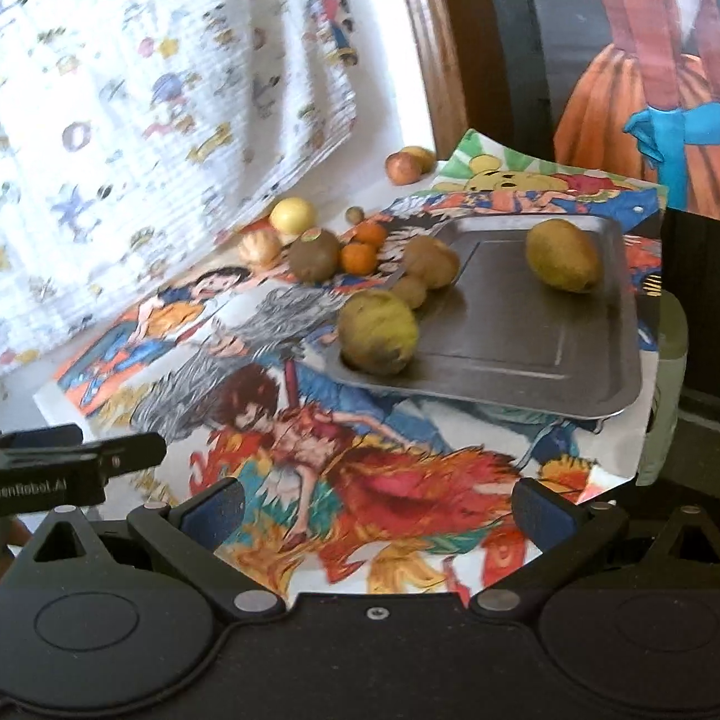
the brown round fruit near x=430, y=261 physical width: 5.0 cm
the brown round fruit near x=430, y=261 range from camera: 32.9 cm
the tray z-depth: 28.0 cm
Euclidean distance the printed cloth near x=101, y=141 to the tray near x=500, y=338: 44.7 cm
